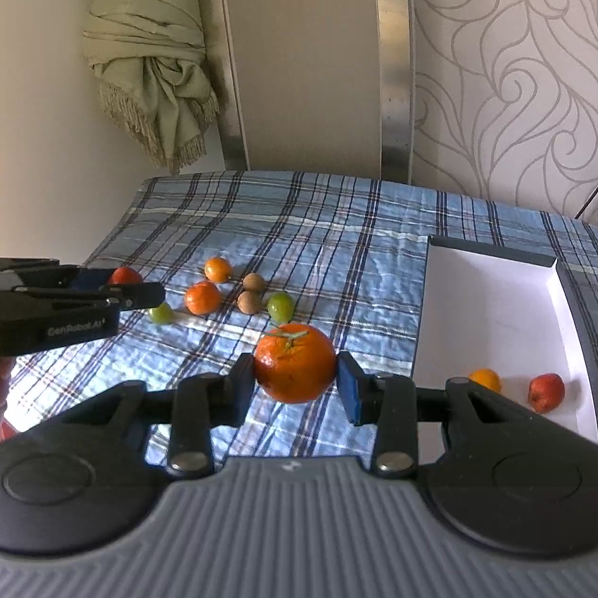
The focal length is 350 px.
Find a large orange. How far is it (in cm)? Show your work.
Position in the image: (202, 297)
Edge pixels: (186, 306), (218, 290)
Apparent span = √((218 − 186)² + (306 − 290)²) = 36 px
Real span ≈ 3.9 cm
Distance from the camera = focal length × real span / apparent span = 350 × 3.9 / 36 = 37.9 cm
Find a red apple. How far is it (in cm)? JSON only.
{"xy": [547, 388], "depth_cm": 22.0}
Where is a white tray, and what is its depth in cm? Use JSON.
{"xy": [500, 309], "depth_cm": 33.5}
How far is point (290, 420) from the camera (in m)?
0.264
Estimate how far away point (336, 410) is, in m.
0.269
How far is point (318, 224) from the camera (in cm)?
50.9
